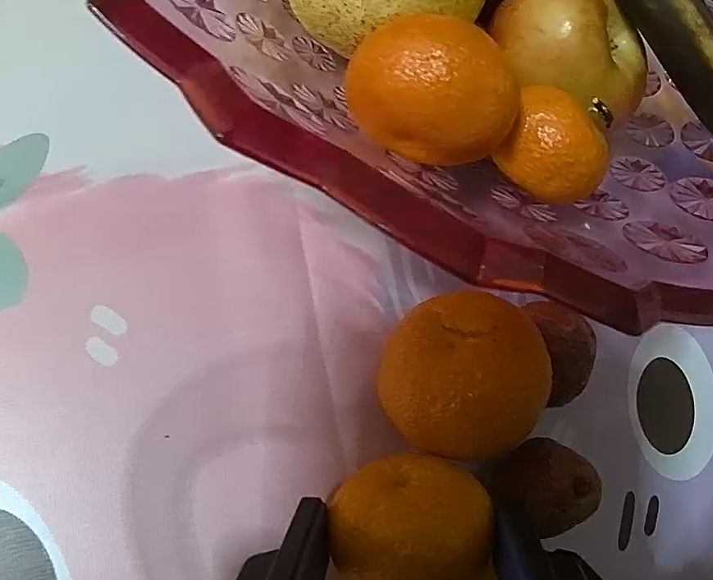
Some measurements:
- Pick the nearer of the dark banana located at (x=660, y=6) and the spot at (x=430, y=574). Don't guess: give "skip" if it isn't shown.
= spot at (x=430, y=574)
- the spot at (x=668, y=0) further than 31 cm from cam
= no
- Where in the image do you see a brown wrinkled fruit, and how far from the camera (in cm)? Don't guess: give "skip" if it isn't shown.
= (x=566, y=355), 13.6 cm
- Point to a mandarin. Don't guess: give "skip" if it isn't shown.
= (x=410, y=531)
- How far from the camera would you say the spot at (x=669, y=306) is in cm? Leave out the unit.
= 9.9
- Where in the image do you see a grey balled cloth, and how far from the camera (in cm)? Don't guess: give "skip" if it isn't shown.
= skip
